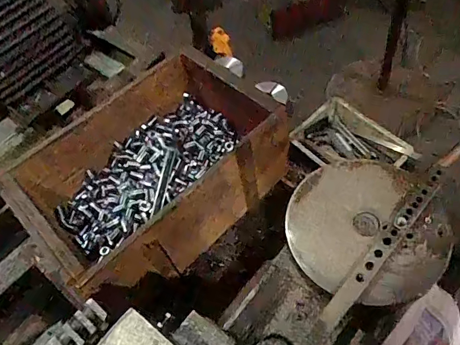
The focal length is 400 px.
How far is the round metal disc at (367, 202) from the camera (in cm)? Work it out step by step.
Endpoints: (285, 232), (453, 232)
True size: about 19.9 cm
Size in pixels = 453 - 285 = 168 px
Depth = focal length * true size / size in pixels = 400 * 19.9 / 168 = 47.4 cm
